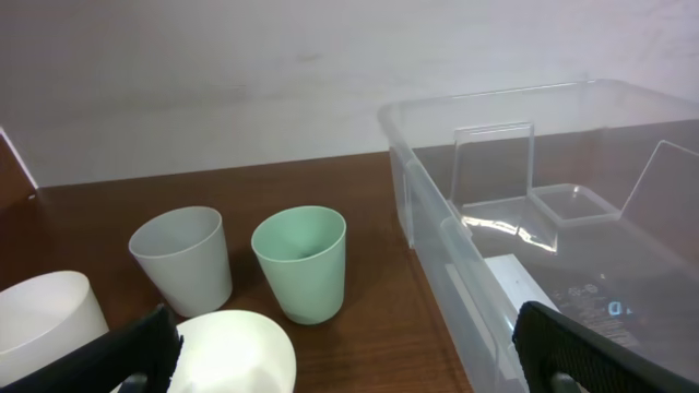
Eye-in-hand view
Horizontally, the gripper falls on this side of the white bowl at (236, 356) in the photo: right
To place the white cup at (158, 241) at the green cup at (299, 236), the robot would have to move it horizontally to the right in the image.
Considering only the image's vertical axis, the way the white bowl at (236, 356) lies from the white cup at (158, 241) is down.
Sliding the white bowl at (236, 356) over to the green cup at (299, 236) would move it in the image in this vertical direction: up.
